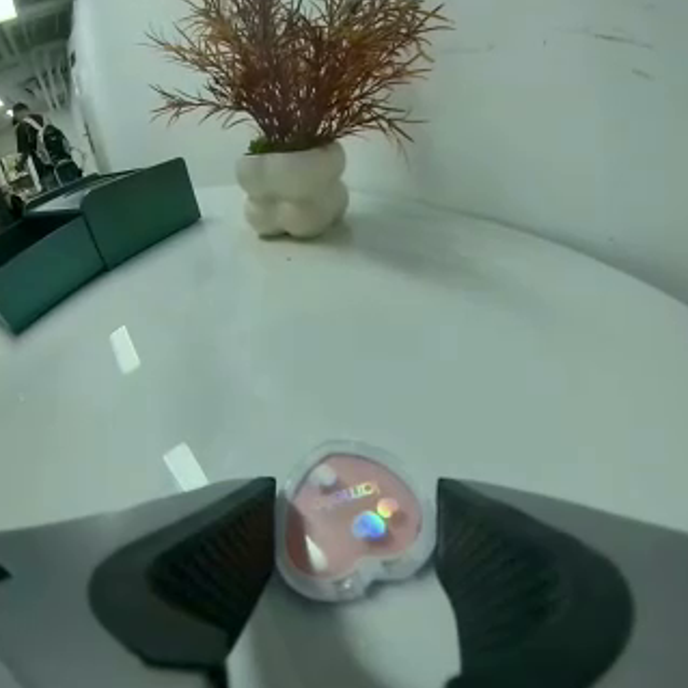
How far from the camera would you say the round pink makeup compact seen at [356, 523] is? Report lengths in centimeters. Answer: Looks like 9.6 cm.
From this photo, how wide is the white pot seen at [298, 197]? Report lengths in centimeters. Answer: Around 9.1 cm, I'd say.
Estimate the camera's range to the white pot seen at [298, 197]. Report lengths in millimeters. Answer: About 272 mm.
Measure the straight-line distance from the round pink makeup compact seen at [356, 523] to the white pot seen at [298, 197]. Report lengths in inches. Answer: Roughly 9.9 in.
